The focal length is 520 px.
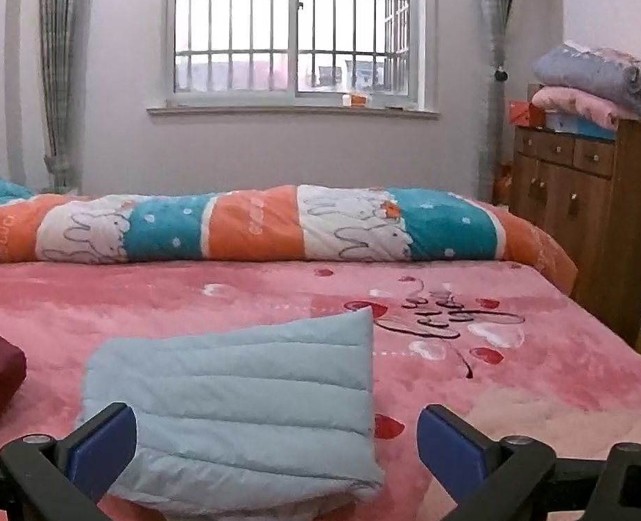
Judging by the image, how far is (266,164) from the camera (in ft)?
7.981

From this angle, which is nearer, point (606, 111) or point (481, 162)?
point (606, 111)

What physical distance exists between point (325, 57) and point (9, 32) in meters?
1.615

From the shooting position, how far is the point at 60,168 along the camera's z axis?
2.276 metres

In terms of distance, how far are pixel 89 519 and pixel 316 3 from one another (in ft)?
8.929

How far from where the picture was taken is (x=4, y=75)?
2.107 metres

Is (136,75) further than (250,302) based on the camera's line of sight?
Yes

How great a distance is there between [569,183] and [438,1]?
1145mm

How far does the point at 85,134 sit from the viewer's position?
2336 mm

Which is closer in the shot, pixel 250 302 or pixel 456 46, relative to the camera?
pixel 250 302

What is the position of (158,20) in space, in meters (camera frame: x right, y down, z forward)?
(-0.775, -1.198, 2.272)

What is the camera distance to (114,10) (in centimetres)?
223.3

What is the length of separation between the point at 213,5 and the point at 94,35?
24.07 inches

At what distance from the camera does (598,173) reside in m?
1.706

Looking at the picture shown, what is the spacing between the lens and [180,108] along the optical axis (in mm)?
2335

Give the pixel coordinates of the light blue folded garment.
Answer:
[238, 403]

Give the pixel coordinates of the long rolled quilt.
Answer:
(238, 226)

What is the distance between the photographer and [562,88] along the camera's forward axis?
1804 millimetres

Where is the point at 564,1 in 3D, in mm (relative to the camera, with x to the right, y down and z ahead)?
(1241, -1345, 2202)
